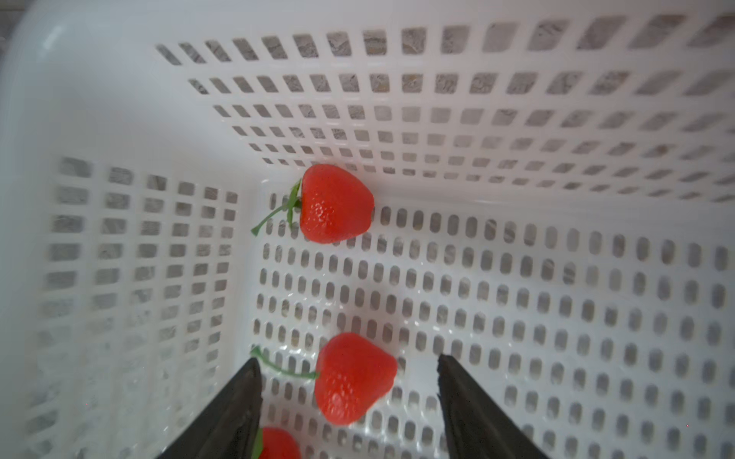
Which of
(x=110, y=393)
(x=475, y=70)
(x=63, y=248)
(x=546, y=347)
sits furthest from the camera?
(x=546, y=347)

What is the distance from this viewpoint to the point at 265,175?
6.71 inches

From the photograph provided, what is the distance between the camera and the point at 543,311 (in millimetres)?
138

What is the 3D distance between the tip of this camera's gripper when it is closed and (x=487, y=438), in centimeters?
4.4

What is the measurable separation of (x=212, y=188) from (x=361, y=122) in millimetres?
97

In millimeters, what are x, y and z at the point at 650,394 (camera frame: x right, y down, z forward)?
(146, 77, 126)

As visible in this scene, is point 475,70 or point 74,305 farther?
point 74,305

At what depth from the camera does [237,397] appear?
7.5 cm

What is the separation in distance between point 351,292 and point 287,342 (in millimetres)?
56

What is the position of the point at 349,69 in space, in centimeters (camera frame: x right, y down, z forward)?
(-0.1, -4.4, 7.8)

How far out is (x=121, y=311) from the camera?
11.4 cm

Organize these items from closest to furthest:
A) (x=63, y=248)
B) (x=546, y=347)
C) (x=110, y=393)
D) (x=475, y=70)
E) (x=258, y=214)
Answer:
1. (x=475, y=70)
2. (x=63, y=248)
3. (x=110, y=393)
4. (x=546, y=347)
5. (x=258, y=214)

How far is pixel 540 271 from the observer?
0.454 feet

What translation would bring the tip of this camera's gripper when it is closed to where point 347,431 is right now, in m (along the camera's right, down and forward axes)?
(-0.004, 0.072, 0.069)

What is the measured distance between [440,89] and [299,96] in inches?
1.91

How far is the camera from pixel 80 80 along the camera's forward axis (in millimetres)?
85

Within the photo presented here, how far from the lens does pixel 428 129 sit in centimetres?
9.9

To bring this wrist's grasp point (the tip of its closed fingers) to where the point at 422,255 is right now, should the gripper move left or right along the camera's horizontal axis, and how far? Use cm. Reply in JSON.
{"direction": "right", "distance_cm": 4.1}

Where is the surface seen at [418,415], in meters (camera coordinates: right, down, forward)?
(0.039, 0.105, 0.153)

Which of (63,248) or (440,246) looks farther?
(440,246)

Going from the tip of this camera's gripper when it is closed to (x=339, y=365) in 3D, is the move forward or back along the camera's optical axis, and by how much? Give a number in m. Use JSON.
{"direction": "forward", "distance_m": 0.034}

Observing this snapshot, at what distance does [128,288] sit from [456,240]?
0.542 feet

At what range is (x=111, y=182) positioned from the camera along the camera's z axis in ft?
0.335

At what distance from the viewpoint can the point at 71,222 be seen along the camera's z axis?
94mm

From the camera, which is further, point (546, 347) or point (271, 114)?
point (546, 347)

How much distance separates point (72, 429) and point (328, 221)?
12.9 centimetres

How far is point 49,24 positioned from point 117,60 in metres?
0.015
